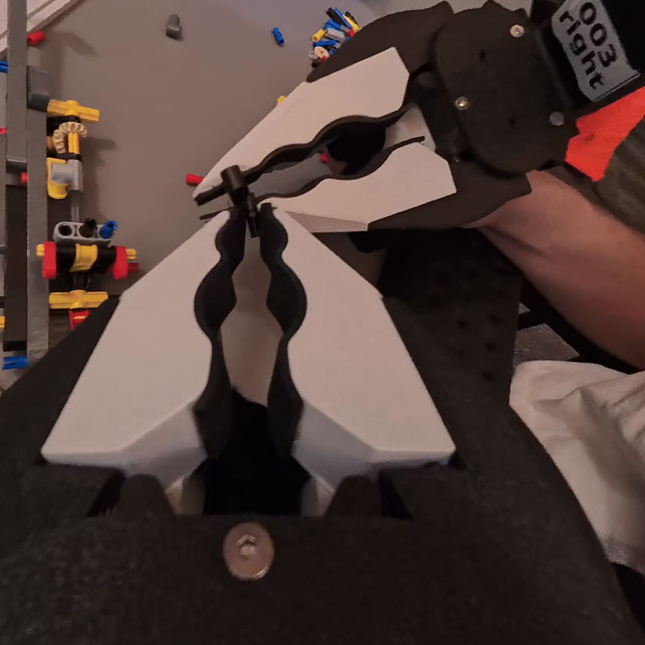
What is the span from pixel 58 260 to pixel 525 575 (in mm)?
169

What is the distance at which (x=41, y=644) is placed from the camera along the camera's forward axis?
0.143 feet

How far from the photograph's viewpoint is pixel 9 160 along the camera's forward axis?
0.15m

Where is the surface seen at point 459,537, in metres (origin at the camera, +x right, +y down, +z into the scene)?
(0.016, 0.027, 0.063)

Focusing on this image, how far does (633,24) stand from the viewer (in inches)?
5.39

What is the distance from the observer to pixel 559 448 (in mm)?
329

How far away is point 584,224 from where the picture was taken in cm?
30.9

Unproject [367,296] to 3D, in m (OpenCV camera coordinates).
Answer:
(0.009, -0.008, 0.100)

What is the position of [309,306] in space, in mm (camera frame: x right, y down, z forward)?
(-4, -5, 95)

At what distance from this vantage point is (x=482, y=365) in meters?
0.27

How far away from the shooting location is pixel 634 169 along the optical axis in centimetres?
258.4

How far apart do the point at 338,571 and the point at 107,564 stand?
2.7 cm

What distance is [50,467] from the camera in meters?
0.06

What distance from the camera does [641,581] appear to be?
23.3 centimetres
